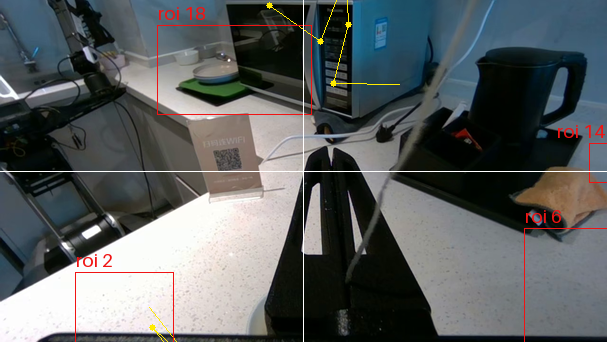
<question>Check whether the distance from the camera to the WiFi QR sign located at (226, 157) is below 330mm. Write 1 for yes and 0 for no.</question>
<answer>0</answer>
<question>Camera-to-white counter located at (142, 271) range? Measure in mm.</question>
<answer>449mm.</answer>
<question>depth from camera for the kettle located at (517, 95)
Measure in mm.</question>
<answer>547mm.</answer>
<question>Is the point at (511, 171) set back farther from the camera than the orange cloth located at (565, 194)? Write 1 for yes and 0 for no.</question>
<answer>1</answer>
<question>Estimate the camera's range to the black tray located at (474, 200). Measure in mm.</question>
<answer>500mm.</answer>
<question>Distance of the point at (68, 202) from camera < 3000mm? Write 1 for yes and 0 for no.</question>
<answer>1</answer>
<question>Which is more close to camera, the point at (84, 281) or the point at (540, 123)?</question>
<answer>The point at (84, 281).</answer>
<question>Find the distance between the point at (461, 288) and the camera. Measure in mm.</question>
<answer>392mm.</answer>
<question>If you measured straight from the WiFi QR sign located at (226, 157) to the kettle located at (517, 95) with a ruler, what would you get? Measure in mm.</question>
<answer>530mm.</answer>
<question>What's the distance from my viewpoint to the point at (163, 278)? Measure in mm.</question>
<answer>437mm.</answer>
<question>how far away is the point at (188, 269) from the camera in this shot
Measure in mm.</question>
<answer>447mm.</answer>
